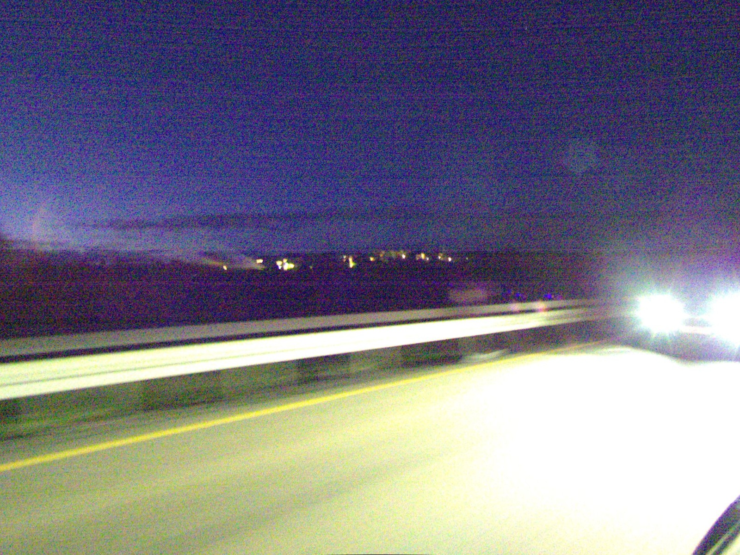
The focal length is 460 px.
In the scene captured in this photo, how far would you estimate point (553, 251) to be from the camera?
47074mm

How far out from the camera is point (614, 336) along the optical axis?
1092cm

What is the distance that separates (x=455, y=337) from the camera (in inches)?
343

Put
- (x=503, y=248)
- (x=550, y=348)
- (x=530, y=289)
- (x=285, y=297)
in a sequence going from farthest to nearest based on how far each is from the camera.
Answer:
(x=285, y=297) > (x=503, y=248) > (x=530, y=289) > (x=550, y=348)

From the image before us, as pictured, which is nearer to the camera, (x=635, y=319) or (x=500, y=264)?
(x=635, y=319)

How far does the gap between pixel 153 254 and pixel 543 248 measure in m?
50.6

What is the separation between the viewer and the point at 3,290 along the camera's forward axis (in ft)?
33.9

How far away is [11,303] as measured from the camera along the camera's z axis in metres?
10.0

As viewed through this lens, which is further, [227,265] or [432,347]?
[227,265]

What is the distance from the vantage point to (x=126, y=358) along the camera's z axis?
27.3 feet

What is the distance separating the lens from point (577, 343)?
9771 millimetres

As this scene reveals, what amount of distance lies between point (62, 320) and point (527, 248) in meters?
43.9

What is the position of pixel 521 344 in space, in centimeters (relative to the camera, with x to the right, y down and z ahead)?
(344, 145, 1027)

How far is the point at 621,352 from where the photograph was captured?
871 centimetres

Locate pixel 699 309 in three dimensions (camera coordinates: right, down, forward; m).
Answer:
(6.50, 0.60, 8.89)

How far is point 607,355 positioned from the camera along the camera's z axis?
8430 millimetres

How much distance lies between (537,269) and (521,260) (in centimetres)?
449

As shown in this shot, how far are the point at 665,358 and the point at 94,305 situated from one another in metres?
12.1

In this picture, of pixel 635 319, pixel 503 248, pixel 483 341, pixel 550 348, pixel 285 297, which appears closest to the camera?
pixel 550 348

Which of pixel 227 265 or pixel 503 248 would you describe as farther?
pixel 227 265

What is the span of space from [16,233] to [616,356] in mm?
13637

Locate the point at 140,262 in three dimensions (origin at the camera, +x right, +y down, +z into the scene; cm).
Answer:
(-2977, -196, 6041)

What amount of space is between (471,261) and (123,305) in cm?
3720
